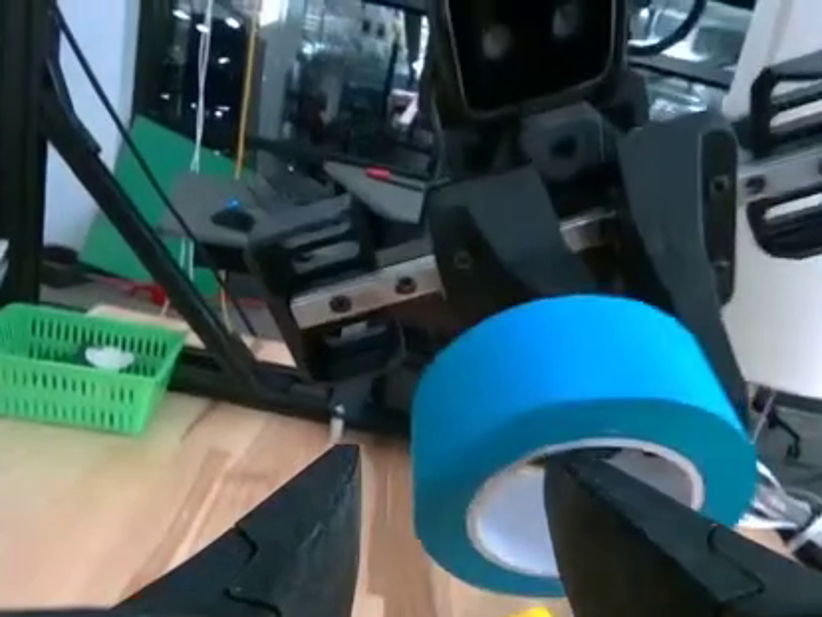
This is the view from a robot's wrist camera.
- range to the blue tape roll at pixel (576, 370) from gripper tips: 0.025m
